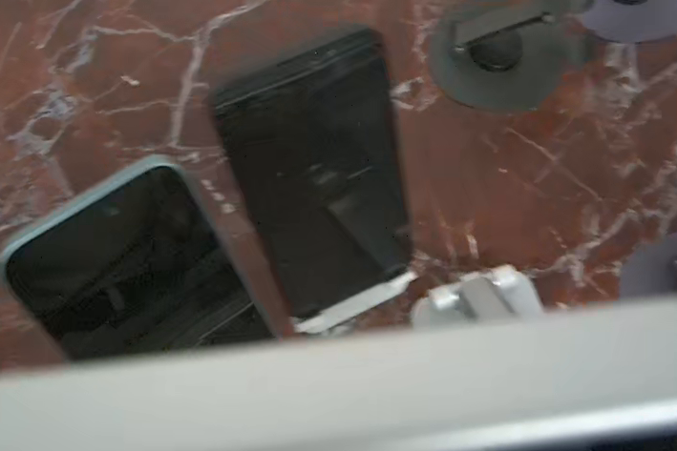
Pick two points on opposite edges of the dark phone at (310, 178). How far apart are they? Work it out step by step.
True span ~ 6.9 cm
Opposite edges: (244, 204), (396, 146)
Span in the image = sqrt((396 - 244)**2 + (204 - 146)**2) = 163 px
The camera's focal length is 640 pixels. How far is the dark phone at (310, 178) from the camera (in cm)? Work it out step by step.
Depth = focal length * true span / span in the image = 640 * 6.9 / 163 = 27.1 cm
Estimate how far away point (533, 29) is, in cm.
41.6
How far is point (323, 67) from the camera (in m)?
0.238
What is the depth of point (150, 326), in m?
0.249
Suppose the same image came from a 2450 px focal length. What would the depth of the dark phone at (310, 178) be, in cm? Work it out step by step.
Depth = focal length * true span / span in the image = 2450 * 6.9 / 163 = 103.7 cm
